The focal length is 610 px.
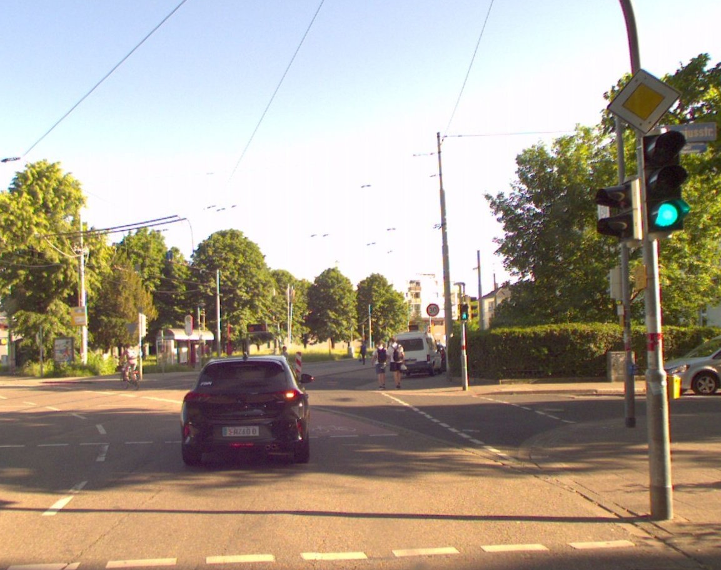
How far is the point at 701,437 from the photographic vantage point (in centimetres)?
962

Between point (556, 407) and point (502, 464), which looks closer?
point (502, 464)

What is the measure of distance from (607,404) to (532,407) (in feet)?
6.13

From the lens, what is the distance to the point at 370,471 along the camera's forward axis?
284 inches

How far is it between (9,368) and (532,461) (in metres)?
50.6

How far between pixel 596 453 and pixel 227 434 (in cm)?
505

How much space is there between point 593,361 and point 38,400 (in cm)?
1894

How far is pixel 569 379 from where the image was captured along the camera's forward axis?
2233 cm

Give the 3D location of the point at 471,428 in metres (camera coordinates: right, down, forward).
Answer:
(1.93, 2.58, 11.14)

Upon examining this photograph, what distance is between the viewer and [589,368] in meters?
22.4

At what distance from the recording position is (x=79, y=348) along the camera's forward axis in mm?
45607

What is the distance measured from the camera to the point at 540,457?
8.32 meters

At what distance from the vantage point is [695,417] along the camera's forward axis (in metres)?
12.6

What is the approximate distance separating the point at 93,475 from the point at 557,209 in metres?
23.6

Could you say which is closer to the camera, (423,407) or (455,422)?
(455,422)

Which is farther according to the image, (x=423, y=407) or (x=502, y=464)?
(x=423, y=407)

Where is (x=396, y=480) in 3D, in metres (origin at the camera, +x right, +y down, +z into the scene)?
(0.38, 2.17, 6.75)

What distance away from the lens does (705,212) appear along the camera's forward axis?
1042 inches

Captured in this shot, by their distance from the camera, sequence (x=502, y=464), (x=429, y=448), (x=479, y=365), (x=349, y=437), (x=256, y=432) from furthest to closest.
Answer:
(x=479, y=365) > (x=349, y=437) > (x=429, y=448) > (x=502, y=464) > (x=256, y=432)

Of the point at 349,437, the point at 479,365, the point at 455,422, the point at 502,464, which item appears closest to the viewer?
the point at 502,464

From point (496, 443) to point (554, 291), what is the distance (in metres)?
18.7

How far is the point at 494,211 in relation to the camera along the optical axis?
29.0m

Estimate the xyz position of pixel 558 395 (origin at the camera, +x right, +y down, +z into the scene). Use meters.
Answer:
(5.43, 3.13, 17.79)
